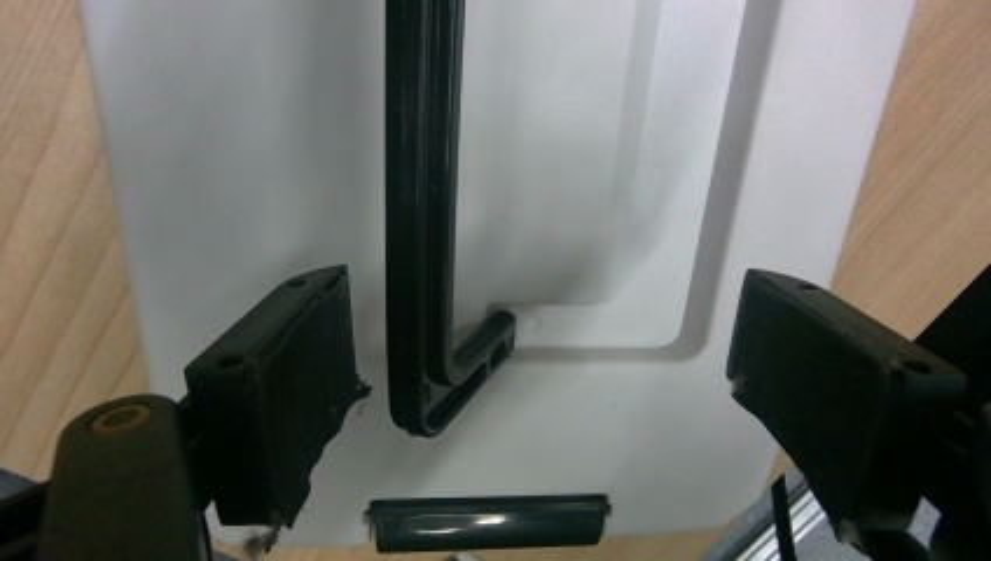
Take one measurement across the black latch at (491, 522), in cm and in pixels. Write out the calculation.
Actual size ~ 7.0 cm
Opposite edges: (370, 526), (606, 520)
Size in pixels = sqrt((606 - 370)**2 + (526 - 520)**2) = 236 px
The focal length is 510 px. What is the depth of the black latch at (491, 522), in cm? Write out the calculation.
Distance = focal length * actual size / size in pixels = 510 * 7.0 / 236 = 15.1 cm
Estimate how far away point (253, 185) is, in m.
0.12
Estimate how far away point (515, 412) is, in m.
0.14
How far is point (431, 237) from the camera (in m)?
0.08
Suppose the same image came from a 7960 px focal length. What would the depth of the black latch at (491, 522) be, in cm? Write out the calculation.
Distance = focal length * actual size / size in pixels = 7960 * 7.0 / 236 = 236.1 cm
